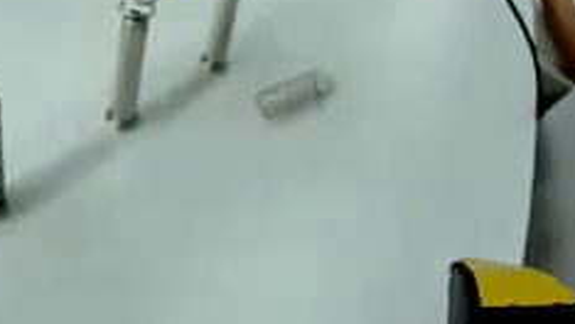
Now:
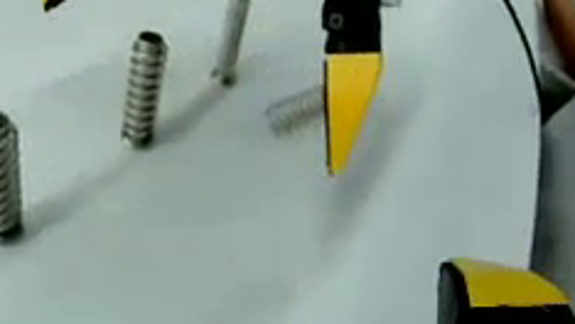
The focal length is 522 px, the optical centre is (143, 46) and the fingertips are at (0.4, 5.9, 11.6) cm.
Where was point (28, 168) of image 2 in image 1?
[10, 142]
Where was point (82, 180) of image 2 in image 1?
[68, 159]
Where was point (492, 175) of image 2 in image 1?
[488, 169]
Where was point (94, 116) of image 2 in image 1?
[83, 98]
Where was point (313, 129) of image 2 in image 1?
[305, 115]
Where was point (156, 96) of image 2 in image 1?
[141, 78]
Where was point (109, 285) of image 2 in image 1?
[93, 265]
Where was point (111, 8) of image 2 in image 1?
out of view
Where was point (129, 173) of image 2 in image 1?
[116, 153]
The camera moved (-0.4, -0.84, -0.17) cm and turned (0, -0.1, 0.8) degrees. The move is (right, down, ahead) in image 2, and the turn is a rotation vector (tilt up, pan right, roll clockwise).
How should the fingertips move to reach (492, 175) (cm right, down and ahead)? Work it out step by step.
In image 1: (488, 169)
Lens distortion: too large to triangulate
Depth by eye ≈ 24.6 cm
Right of the camera ≈ 20.2 cm
Down from the camera ≈ 7.5 cm
From the fingertips = (right, down, depth) - fingertips = (20.2, 7.5, 24.6) - (0.4, 5.9, 11.6) = (19.8, 1.6, 13.0) cm
If I closed now, would that point be between the fingertips? no
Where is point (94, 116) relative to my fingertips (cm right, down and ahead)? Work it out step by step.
In image 1: (83, 98)
Lens distortion: small
With the camera's turn undone = (83, 98) rotated by (0, 0.1, -0.8) degrees = (85, 99)
Disparity in y = 99 - 116 = -17 px
Pixels from centre = 99 - 46 = 53 px
Depth = (focal length · move down - pixels from centre · move ahead) / disparity = (522 · (-0.84) - 53 · (-0.17)) / (-17) = (-438.48 - (-9.01)) / (-17) = -429.47 / (-17) = 25.3 cm
Right of the camera = (x - centre x) · depth / focal length = (94 - 143) · 25.3 / 522 = -2.4 cm
Down from the camera = (y - centre y) · depth / focal length = (116 - 46) · 25.3 / 522 = 3.4 cm
From the fingertips = (right, down, depth) - fingertips = (-2.4, 3.4, 25.3) - (0.4, 5.9, 11.6) = (-2.8, -2.5, 13.7) cm
If I closed now, would that point be between the fingertips? no
